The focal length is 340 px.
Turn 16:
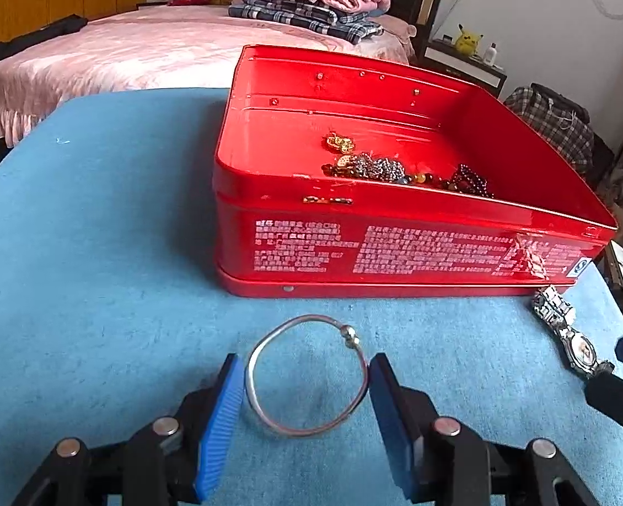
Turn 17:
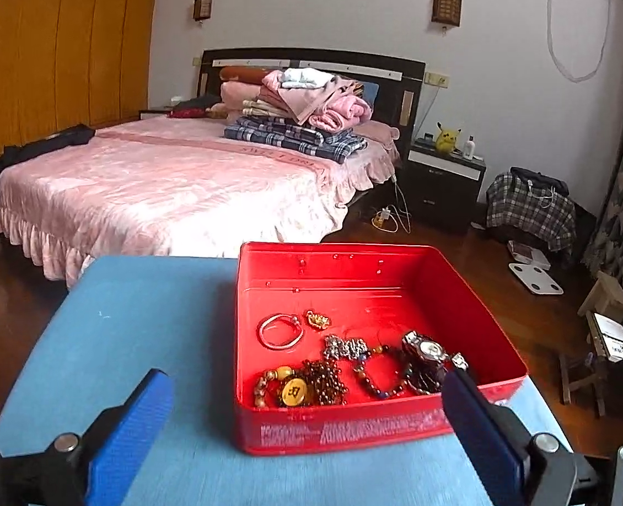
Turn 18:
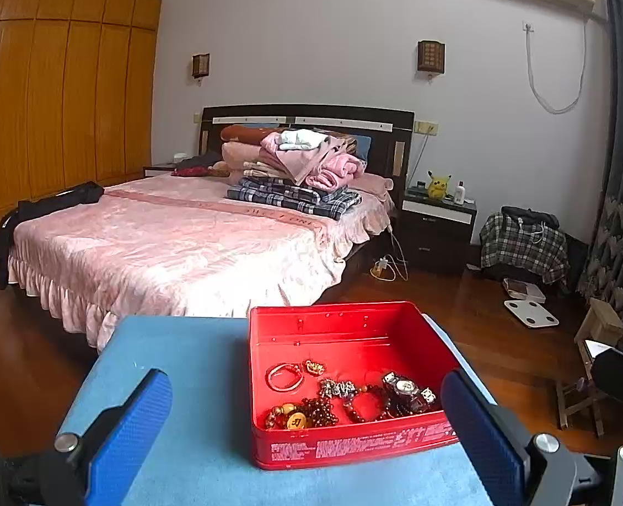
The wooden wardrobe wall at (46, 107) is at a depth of 213.6 cm.
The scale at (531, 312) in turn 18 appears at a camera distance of 165.8 cm.
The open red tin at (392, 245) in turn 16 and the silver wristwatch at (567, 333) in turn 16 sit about 14.1 cm from each other.
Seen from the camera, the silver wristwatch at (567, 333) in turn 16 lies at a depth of 16.6 cm.
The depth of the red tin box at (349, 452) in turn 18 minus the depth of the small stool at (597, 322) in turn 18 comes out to -91.4 cm.
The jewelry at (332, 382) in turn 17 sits 27.6 cm from the camera.
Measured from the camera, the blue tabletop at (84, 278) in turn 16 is 14.7 cm away.
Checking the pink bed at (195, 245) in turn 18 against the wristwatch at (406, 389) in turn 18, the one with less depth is the wristwatch.
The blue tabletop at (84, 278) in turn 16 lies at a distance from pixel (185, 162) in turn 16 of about 11.7 cm.
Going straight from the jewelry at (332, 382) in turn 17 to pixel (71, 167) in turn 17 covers 125.2 cm.
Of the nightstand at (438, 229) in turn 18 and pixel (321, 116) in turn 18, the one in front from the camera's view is the nightstand at (438, 229) in turn 18.
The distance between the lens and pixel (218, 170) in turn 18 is 243.5 cm.
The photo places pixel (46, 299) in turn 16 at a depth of 13.3 cm.
